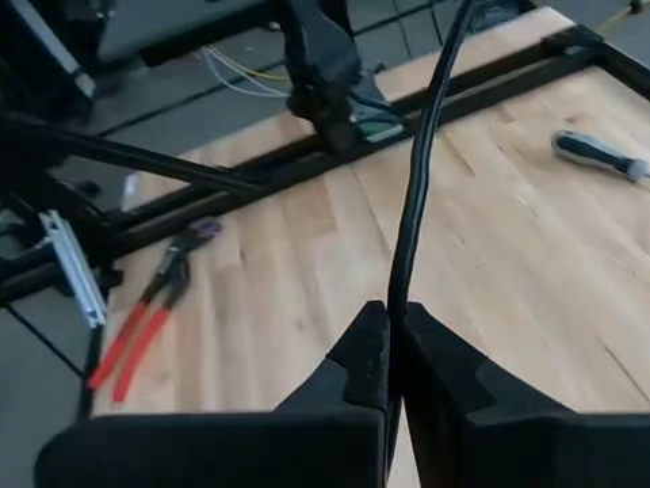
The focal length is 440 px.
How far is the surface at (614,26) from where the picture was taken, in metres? Roughly 1.85 metres from the viewpoint.
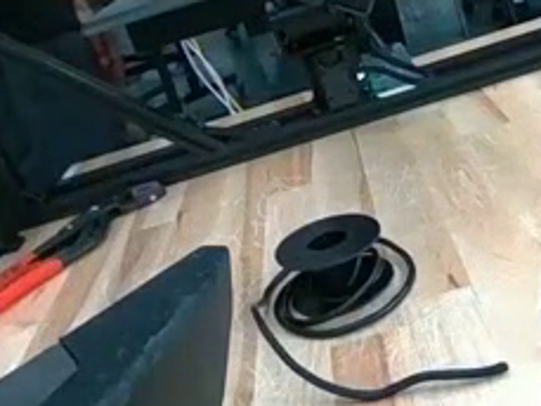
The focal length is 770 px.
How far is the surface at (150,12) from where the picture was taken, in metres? Roughly 1.05 metres from the viewpoint.
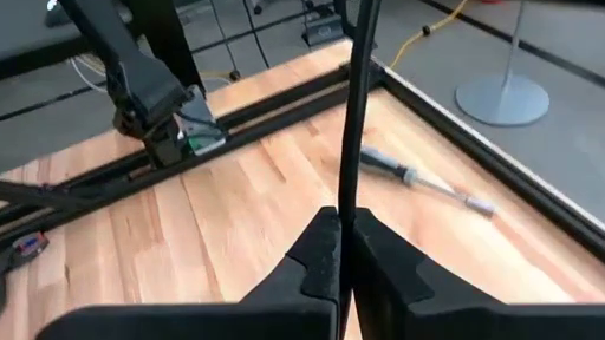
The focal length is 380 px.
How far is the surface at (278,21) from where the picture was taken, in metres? Roughly 2.62 metres from the viewpoint.
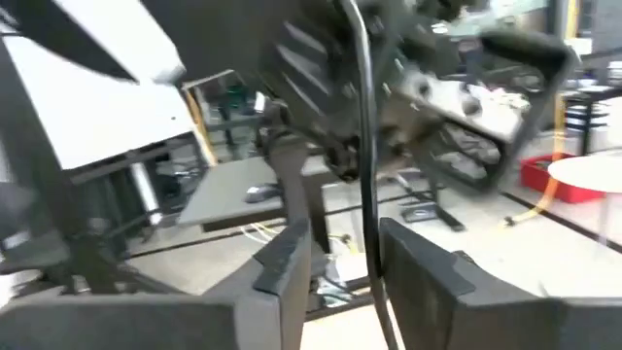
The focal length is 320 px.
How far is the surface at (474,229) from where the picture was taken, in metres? Roughly 2.23 metres from the viewpoint.
